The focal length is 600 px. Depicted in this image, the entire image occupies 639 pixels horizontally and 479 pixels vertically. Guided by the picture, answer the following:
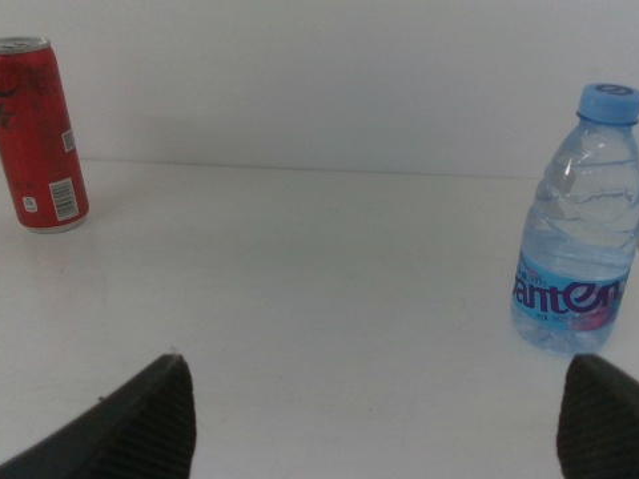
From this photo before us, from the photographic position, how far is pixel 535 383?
35.5 centimetres

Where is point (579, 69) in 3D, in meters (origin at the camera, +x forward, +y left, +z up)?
(0.577, -0.251, 0.164)

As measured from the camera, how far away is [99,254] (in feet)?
1.590

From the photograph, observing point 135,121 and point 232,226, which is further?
point 135,121

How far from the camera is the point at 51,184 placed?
19.57 inches

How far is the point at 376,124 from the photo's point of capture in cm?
61.8

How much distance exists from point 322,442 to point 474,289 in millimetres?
184

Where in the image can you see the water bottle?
[582, 226]

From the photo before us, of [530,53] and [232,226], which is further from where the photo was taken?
[530,53]

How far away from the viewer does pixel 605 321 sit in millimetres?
370

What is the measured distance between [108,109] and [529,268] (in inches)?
18.24

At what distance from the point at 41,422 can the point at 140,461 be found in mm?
271

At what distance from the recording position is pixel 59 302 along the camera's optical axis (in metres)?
0.425

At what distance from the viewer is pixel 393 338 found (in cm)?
39.2

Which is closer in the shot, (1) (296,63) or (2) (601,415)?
(2) (601,415)

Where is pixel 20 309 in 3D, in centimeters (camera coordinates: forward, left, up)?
(41.9, 20.4, -4.8)

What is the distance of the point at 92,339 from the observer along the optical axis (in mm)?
389

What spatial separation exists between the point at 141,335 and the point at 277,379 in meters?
0.099
